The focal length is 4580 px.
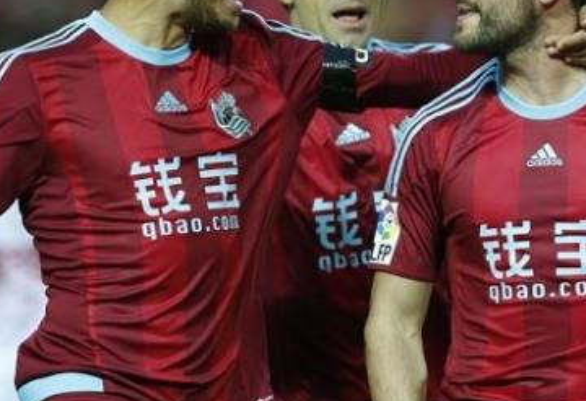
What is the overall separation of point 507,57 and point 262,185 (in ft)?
2.57

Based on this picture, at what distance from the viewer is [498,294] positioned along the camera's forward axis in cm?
1229

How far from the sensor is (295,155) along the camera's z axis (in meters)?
13.3

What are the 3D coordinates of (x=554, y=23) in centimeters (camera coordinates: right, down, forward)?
(73, -50, 1288)

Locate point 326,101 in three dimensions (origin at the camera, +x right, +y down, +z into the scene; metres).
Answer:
(0.10, -0.30, 13.74)

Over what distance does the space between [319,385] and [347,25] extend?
1.42 m

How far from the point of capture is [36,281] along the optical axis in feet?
57.9

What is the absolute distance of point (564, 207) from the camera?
12310mm

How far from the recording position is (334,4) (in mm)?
15465

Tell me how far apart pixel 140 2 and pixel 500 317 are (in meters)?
1.43

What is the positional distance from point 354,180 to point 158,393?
2.56m

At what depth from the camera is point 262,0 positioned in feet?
117

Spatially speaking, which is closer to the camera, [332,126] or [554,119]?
[554,119]

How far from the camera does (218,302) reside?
41.2 ft

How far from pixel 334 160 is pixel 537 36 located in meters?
2.07

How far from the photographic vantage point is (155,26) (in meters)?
12.9

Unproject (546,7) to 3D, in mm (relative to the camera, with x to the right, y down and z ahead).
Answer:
(711, -542, 12863)

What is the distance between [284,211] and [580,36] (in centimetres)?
218

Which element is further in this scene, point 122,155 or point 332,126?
point 332,126

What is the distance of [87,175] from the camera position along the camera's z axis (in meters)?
12.4
